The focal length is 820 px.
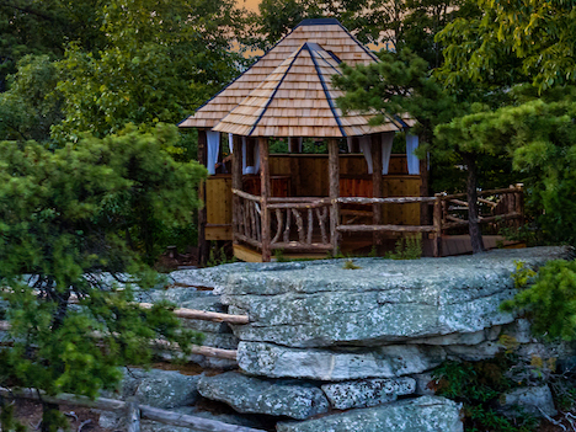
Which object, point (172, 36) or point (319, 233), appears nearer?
point (319, 233)

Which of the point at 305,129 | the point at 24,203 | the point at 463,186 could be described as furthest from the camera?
the point at 463,186

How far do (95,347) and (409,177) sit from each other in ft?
27.7

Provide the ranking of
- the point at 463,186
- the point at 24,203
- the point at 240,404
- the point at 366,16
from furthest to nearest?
the point at 366,16 > the point at 463,186 > the point at 240,404 > the point at 24,203

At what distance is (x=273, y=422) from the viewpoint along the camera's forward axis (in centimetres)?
1113

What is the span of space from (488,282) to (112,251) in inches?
208

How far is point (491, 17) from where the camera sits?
13098 mm

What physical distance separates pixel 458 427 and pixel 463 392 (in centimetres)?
68

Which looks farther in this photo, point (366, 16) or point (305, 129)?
point (366, 16)

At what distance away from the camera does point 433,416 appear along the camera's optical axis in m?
10.8

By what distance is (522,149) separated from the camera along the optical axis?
34.8ft

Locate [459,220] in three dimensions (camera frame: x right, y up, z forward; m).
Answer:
(3.03, -0.09, 14.28)

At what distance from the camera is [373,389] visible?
1094 centimetres

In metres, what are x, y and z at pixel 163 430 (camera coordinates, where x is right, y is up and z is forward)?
(-1.61, -2.79, 11.05)

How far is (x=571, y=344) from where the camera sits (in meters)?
12.1

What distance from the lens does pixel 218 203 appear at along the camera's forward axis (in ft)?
51.5

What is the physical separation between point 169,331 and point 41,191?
2.11m

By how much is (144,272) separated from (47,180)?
144cm

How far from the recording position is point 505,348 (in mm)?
11511

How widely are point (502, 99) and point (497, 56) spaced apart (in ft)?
2.44

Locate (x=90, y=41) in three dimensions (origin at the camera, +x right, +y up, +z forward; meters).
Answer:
(-7.04, 6.27, 29.62)

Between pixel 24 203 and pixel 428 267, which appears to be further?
pixel 428 267

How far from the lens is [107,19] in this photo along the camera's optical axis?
19.8 m
